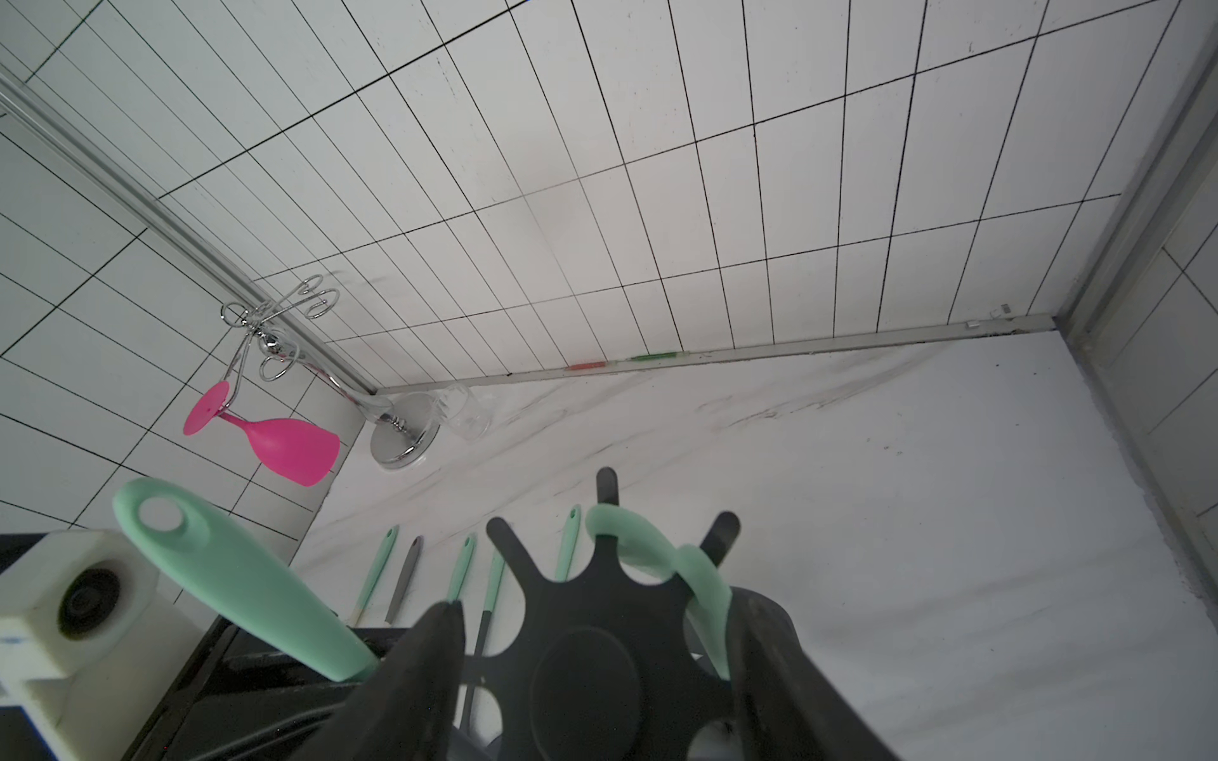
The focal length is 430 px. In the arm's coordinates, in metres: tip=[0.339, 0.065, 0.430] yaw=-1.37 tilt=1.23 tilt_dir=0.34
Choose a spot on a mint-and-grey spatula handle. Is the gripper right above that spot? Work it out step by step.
Mint-and-grey spatula handle: at (209, 556)
Where the gripper would land: (614, 638)
Gap right in the image: about -0.121 m
Gap up in the image: about 0.024 m
Image right, in the arm's axes = (cos(yaw), sin(yaw)) = (cos(-1.37), sin(-1.37)) = (0.199, -0.980)
Image up, in the arm's axes = (-sin(yaw), cos(yaw)) = (0.980, 0.199)
Move = gap right * image right + gap up * image up = -0.121 * (0.199, -0.980) + 0.024 * (0.980, 0.199) = (-0.001, 0.123) m
Target = tip + move = (0.339, 0.065) + (-0.001, 0.123) = (0.338, 0.188) m
Length of the move = sqrt((-0.001)^2 + 0.123^2) = 0.123 m
Lined up (within 0.02 m)? 0.123 >= 0.02, so no
